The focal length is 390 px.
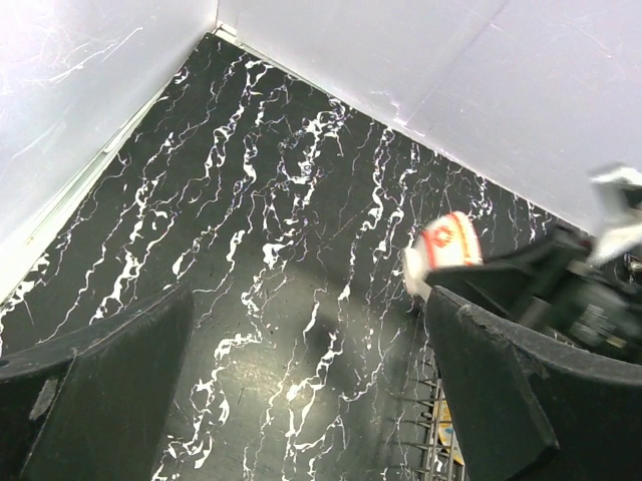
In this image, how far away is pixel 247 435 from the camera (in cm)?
47.2

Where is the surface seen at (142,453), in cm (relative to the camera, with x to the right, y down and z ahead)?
(-4.7, 5.8, 10.7)

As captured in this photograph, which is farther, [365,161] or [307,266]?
[365,161]

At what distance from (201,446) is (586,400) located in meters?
0.477

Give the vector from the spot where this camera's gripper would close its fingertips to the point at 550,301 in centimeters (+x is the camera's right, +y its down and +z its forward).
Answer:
(18.1, 2.5, 14.6)

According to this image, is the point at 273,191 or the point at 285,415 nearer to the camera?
the point at 285,415

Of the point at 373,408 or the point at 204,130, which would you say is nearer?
the point at 373,408

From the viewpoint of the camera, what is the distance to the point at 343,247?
618 mm

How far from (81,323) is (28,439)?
1.504 feet

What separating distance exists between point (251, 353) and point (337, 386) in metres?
0.126

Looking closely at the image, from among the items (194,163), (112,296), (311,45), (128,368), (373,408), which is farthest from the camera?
(311,45)

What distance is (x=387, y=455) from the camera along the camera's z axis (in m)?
0.517

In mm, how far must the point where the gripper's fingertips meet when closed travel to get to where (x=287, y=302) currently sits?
410

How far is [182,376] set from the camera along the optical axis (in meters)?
0.474

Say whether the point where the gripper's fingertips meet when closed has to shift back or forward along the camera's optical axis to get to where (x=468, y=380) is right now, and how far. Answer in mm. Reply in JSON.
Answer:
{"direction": "back", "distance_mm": 42}

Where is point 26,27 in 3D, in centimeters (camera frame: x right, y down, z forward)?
(-25.9, -19.5, 35.0)

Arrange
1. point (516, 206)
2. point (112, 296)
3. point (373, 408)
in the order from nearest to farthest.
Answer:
1. point (112, 296)
2. point (373, 408)
3. point (516, 206)

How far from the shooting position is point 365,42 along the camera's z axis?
2.148 feet

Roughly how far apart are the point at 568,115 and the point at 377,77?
325 millimetres

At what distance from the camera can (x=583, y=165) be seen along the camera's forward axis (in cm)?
71.0

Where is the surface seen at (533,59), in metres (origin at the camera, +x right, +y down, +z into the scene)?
(0.336, -0.281, 0.595)

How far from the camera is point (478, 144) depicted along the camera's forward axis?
74.4 centimetres

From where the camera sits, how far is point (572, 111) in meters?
0.639

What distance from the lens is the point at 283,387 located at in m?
0.508

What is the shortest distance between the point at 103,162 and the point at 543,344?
0.586 m

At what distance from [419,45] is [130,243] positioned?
21.02 inches

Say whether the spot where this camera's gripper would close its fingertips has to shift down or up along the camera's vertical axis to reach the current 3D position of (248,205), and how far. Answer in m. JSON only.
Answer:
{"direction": "up", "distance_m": 0.075}
